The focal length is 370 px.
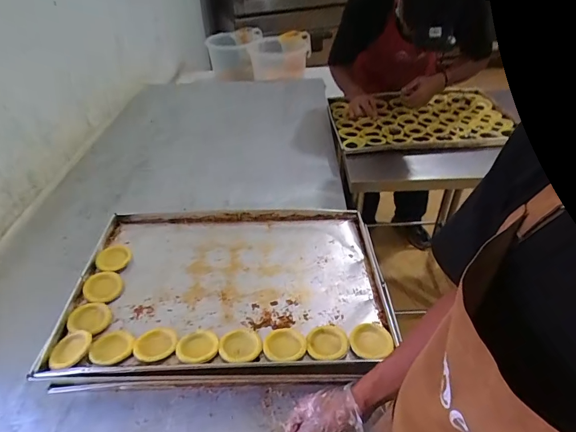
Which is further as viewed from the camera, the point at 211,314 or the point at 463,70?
the point at 463,70

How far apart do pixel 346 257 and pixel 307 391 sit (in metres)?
0.293

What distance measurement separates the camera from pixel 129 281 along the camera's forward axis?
0.775 m

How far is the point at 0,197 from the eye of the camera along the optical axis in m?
0.928

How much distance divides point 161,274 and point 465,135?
1017 millimetres

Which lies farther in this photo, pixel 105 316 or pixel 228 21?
pixel 228 21

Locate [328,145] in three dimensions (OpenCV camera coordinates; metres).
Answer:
(0.178, -0.314, 1.649)

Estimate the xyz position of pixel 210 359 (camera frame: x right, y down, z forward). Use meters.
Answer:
(-0.128, 0.238, 0.617)

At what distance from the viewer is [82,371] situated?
59.7 centimetres

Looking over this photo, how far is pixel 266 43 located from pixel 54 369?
1.892 m

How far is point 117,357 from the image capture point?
62.7 centimetres

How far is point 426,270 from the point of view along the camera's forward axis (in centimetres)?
180.1

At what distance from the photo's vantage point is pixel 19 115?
1.000 m

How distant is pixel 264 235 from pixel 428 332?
462 millimetres

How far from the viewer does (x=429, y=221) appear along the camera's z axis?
6.255 ft

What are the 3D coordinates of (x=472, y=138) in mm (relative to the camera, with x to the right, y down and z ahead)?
(585, -245, 1184)

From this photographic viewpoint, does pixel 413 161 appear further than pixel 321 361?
Yes

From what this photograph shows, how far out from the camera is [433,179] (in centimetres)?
108.6

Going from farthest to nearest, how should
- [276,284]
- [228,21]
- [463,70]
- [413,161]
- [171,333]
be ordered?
[228,21] > [463,70] > [413,161] > [276,284] > [171,333]

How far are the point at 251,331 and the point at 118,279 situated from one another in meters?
0.311

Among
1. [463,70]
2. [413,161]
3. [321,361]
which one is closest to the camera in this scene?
[321,361]

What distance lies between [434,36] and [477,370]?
1000mm

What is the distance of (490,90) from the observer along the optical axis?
58.36 inches
